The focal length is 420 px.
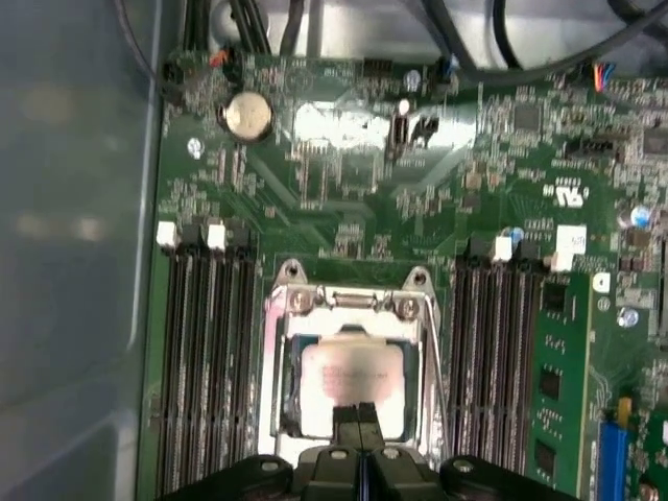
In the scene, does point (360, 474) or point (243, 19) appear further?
point (243, 19)

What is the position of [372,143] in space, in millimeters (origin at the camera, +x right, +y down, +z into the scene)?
(18, -49, 183)

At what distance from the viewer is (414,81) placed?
182 mm

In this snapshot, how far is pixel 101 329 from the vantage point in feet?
0.50

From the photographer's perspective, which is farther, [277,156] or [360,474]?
[277,156]

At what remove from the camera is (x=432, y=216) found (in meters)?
0.18

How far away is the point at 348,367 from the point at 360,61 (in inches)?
5.27

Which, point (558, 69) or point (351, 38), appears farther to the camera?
point (351, 38)

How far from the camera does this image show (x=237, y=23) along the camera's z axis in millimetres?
196

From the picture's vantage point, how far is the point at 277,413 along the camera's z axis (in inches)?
7.00

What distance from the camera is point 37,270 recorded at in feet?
0.38

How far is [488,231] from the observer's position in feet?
0.60

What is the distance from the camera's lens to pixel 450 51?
0.15 metres

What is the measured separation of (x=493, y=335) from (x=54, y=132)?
0.576ft

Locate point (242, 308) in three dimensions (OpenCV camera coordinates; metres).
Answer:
(-0.039, 0.023, 0.179)

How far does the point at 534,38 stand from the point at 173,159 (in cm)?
17.9

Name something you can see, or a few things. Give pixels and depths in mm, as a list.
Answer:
- cpu cover [349,301]: 176 mm

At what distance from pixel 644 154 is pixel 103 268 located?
230mm
